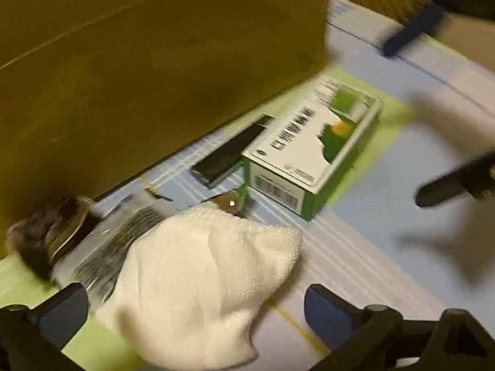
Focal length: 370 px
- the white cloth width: 7.5 centimeters
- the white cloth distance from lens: 17.5 centimeters
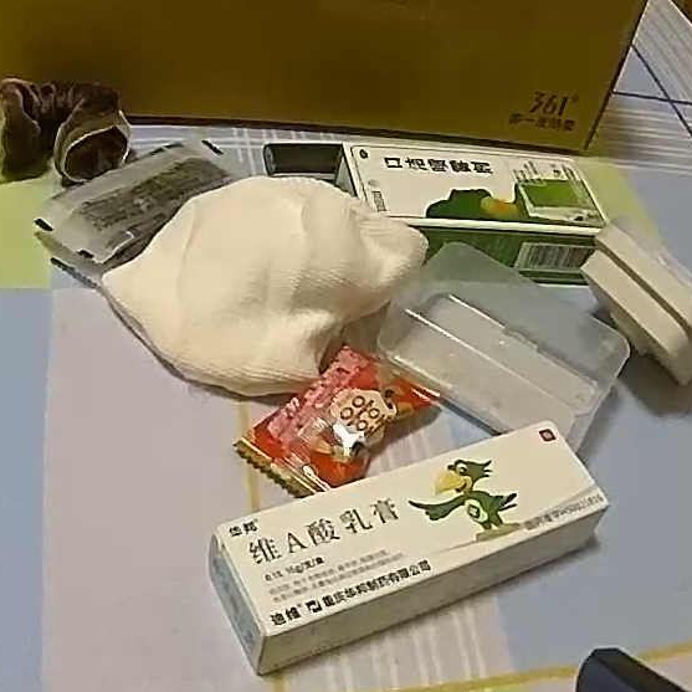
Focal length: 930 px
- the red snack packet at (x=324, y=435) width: 3.3 centimeters
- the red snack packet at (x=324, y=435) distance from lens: 31.4 centimeters
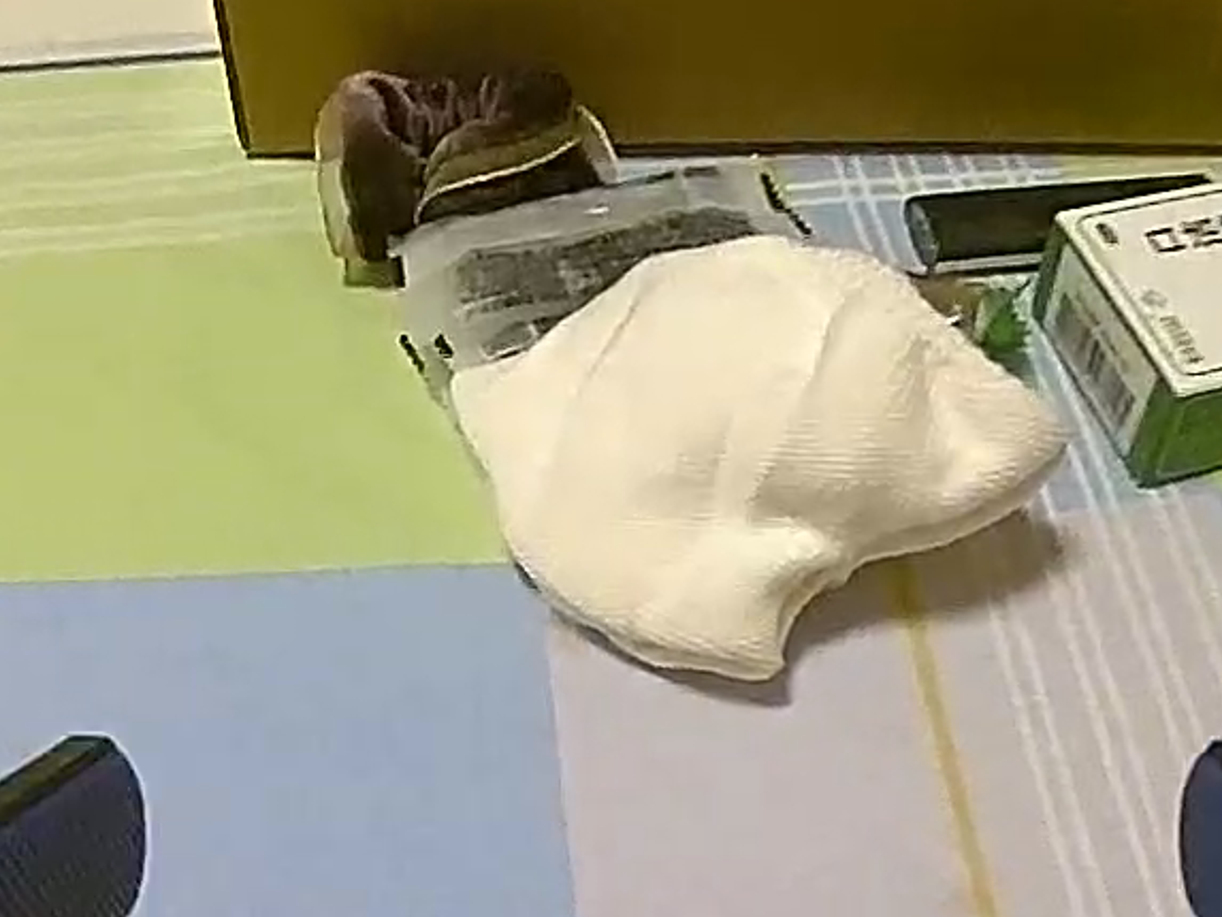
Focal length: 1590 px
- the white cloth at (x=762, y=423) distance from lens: 28.4 centimeters
